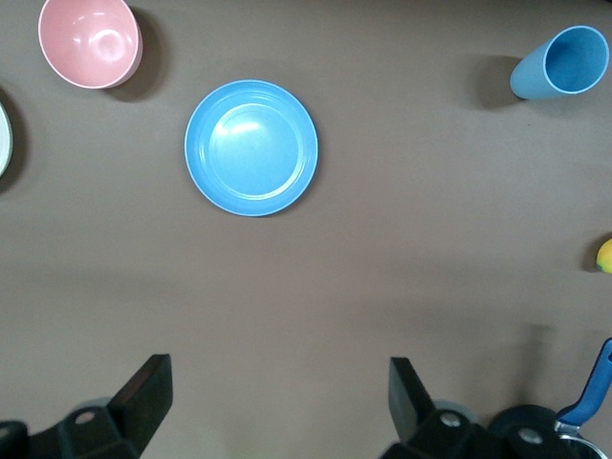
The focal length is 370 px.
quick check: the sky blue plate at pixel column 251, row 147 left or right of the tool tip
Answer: left
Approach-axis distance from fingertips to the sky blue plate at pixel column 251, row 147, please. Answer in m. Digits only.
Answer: 0.420
